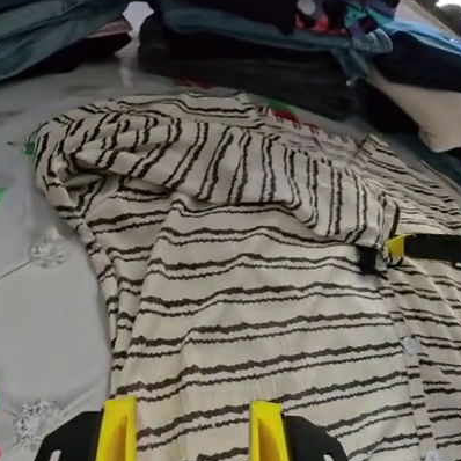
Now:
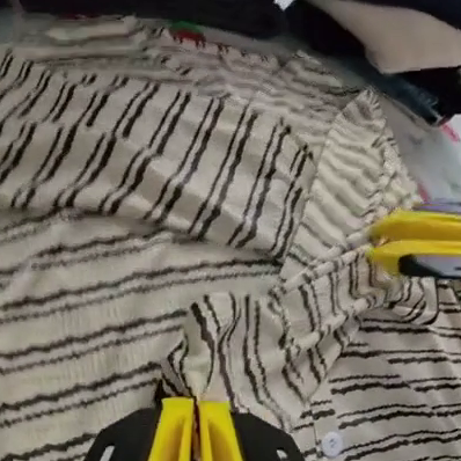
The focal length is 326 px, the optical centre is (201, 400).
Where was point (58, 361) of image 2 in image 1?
[242, 380]
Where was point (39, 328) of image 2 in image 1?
[226, 351]
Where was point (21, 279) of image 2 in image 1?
[209, 310]
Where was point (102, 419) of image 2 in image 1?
hidden
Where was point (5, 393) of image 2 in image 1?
[199, 402]
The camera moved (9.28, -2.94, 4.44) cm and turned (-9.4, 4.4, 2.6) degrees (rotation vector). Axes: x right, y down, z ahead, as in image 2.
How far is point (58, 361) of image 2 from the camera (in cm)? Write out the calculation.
Same point in image 1: (242, 380)
Lens distortion: too large to triangulate
Estimated depth ~ 17.6 cm
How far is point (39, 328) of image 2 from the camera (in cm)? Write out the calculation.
Same point in image 1: (226, 351)
Lens distortion: too large to triangulate
Estimated depth ~ 17.3 cm
